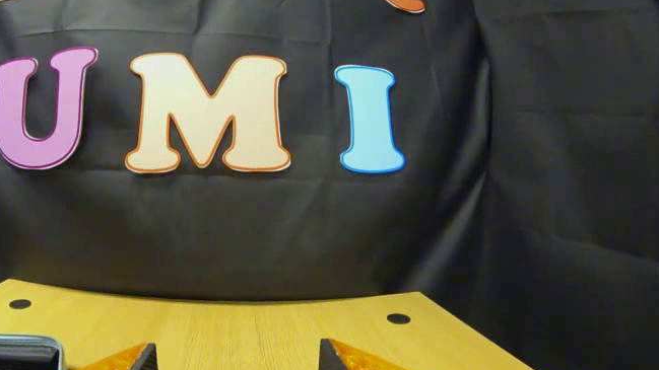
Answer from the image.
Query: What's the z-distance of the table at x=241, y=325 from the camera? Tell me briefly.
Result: Approximately 602 mm.
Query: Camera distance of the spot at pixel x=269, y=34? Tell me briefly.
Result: 731 mm or so.
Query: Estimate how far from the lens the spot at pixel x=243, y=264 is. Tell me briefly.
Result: Its depth is about 696 mm.
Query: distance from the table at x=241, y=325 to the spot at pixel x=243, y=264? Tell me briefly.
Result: My estimate is 161 mm.
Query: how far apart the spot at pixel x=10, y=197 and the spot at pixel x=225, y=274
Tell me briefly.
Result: About 564 mm.
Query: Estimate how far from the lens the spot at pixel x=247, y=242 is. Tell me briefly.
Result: Maybe 694 mm.
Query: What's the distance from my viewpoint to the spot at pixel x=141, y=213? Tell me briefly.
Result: Around 601 mm.
